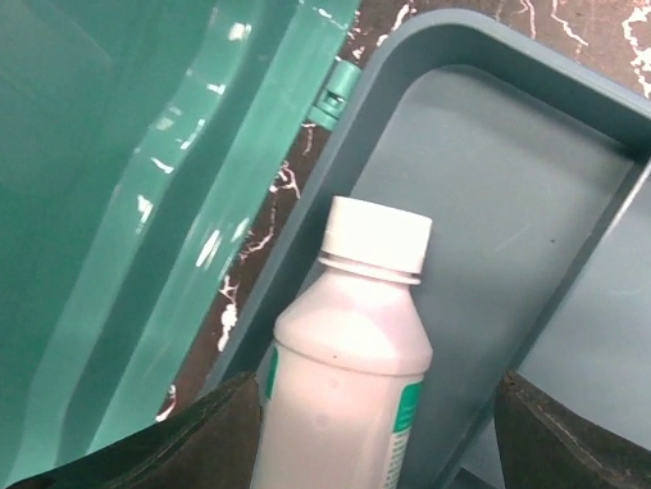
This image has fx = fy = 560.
A caption banner slides in from one edge of the photo. From which edge, bottom or top, must it come to cover the white bottle near (349, 362) before the lid near (376, 234)?
Answer:
bottom
Turn the image a quarter turn anticlockwise: which of the white bottle near (349, 362) or the lid near (376, 234) is then nearer the left-hand edge?
Answer:
the lid
